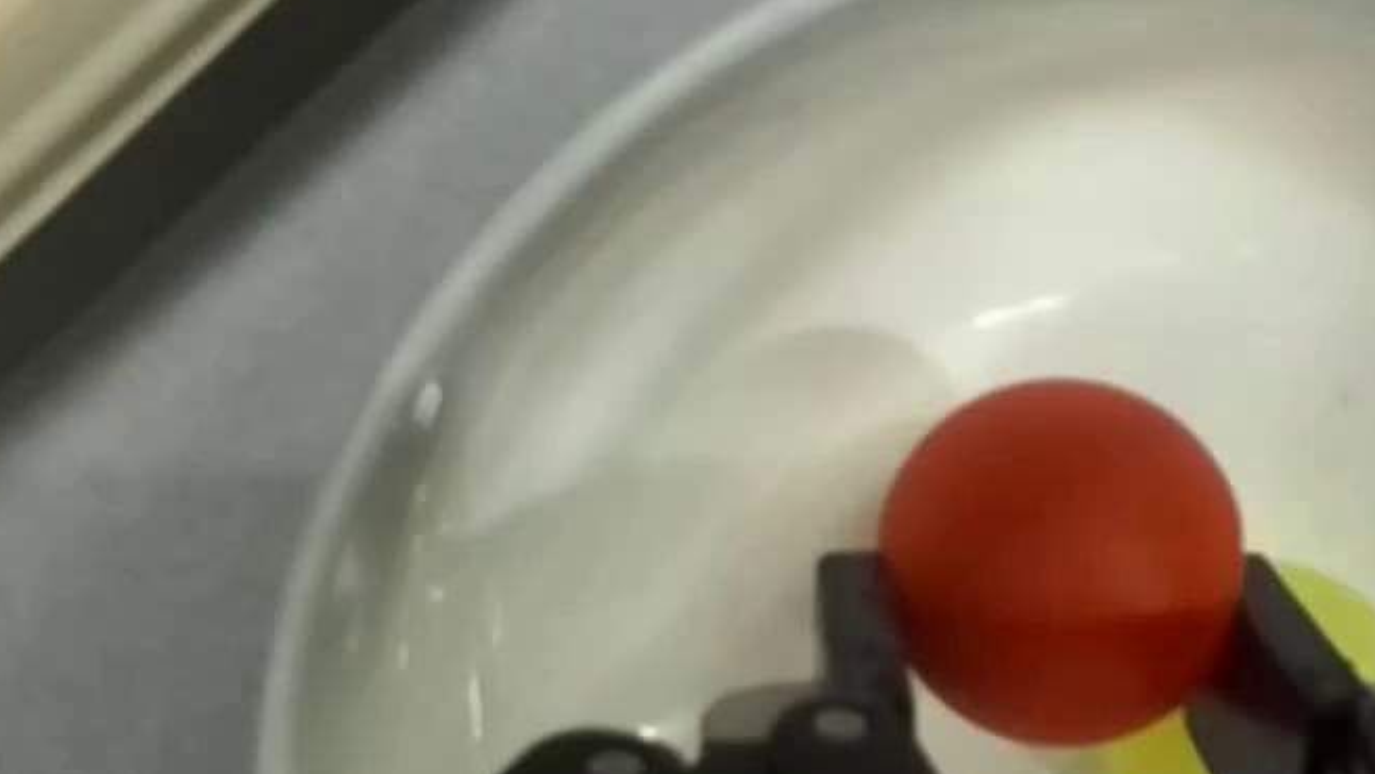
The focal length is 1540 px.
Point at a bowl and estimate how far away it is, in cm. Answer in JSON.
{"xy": [1298, 149], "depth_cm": 17.9}
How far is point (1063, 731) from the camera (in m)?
0.158
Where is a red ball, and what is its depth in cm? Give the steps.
Location: (1055, 538)
Edges: (1022, 385), (1111, 739)
Apparent size = √((1111 − 1022)² + (739 − 385)²) = 365 px
True size ≈ 3.7 cm
Depth = focal length × true size ÷ apparent size = 1540 × 3.7 ÷ 365 = 15.6 cm
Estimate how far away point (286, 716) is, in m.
0.137
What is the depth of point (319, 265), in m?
0.204
